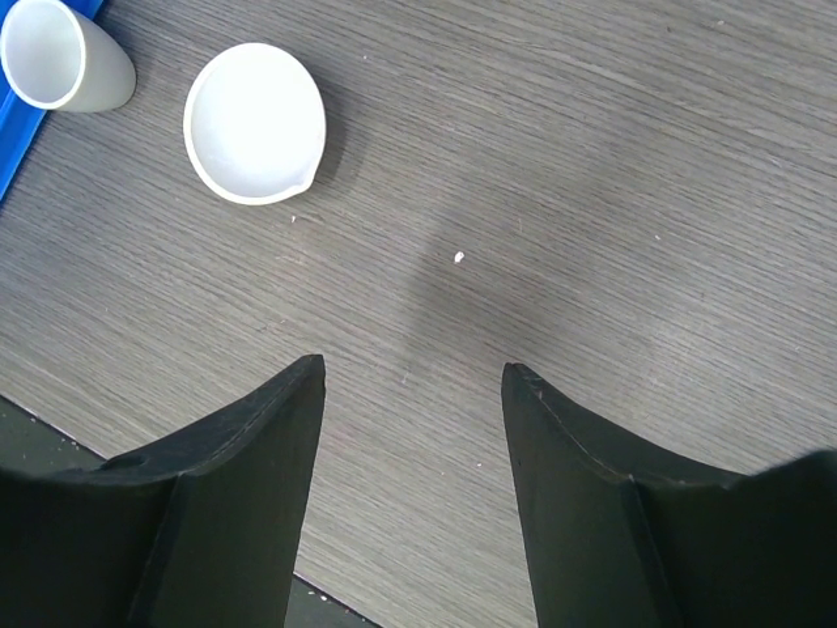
[INFO] fingertips → the blue tray at pixel (x=21, y=121): 25.3 centimeters
[INFO] the small round dish at pixel (x=254, y=117) lateral side relative to the gripper: left
[INFO] forward end effector travel left to the small round dish at pixel (x=254, y=117): 12.8 centimeters
